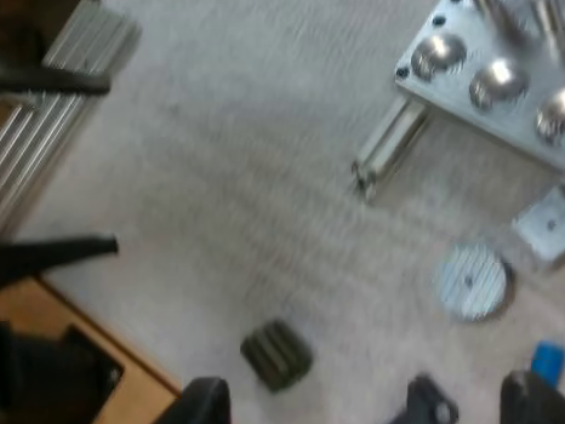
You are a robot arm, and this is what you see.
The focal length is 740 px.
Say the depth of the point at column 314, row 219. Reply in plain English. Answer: The range from the camera to the point at column 314, row 219 is 23.5in.
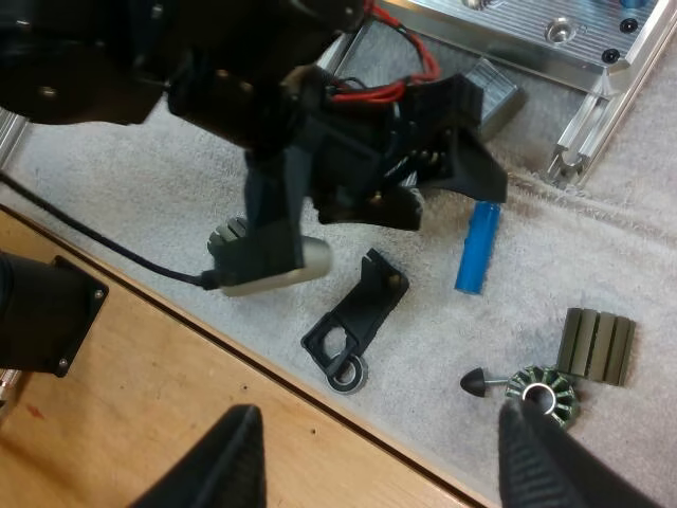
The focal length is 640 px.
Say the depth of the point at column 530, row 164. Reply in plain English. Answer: The range from the camera to the point at column 530, row 164 is 18.2in.
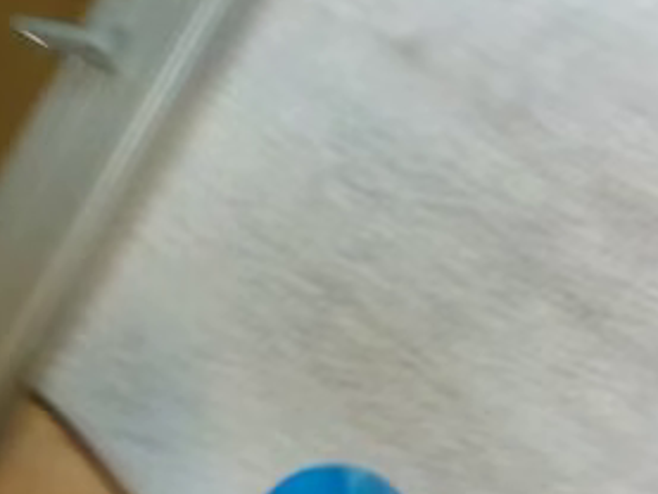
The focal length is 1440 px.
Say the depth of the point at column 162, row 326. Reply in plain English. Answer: The range from the camera to the point at column 162, row 326 is 22.8in.
